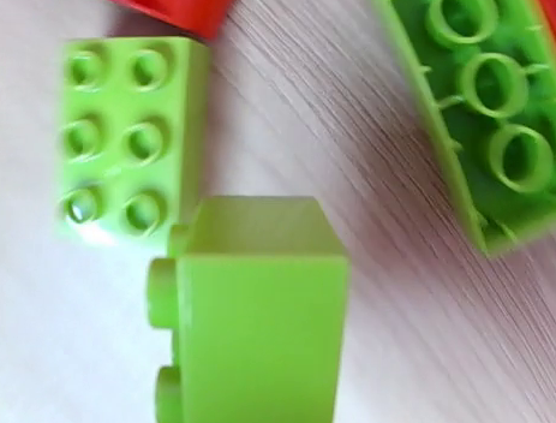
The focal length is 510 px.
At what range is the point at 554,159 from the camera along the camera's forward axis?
3.82 inches

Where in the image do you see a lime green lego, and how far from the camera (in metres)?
[259,361], 0.057 metres

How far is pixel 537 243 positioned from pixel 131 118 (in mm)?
106

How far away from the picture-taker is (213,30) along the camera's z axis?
0.11 metres

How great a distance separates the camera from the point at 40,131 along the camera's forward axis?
134mm

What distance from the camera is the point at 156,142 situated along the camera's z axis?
0.350ft

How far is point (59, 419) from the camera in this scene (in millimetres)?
153

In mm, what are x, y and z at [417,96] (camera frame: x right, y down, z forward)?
(34, -27, 116)

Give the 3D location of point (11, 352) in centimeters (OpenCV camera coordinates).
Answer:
(-9.1, 4.8, 15.1)

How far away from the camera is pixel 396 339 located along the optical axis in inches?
5.14

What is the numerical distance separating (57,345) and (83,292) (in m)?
0.02

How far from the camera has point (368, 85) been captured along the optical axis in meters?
0.12

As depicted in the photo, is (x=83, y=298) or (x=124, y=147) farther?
(x=83, y=298)

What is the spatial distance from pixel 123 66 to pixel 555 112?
95mm

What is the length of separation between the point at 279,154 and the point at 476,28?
0.06 metres

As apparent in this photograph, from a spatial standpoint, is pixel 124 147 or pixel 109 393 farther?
pixel 109 393

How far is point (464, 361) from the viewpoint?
0.13 metres
